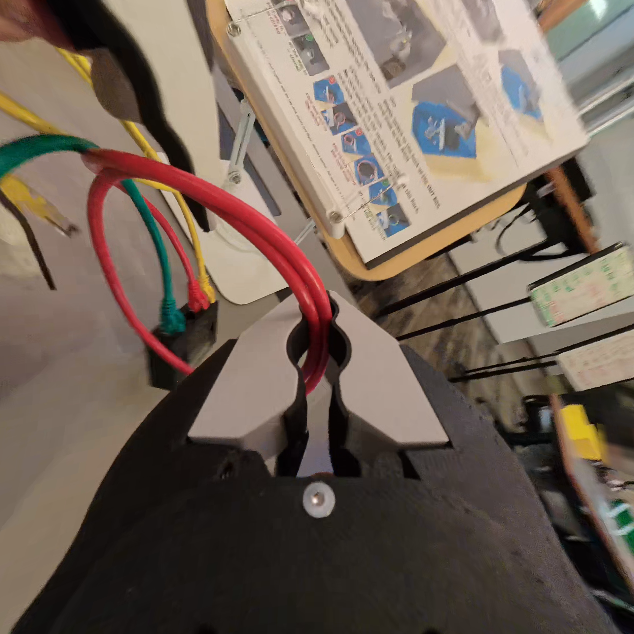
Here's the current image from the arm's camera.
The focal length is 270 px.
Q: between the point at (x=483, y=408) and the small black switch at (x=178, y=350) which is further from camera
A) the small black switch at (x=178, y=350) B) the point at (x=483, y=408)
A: B
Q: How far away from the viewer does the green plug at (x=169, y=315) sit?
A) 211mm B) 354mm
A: A
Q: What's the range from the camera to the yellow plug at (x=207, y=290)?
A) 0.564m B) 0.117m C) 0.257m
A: C
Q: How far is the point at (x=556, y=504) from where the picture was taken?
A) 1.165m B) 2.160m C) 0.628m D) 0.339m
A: B
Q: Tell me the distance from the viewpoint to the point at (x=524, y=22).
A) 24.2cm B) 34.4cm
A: B
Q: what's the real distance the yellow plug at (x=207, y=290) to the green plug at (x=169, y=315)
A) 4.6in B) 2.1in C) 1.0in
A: B
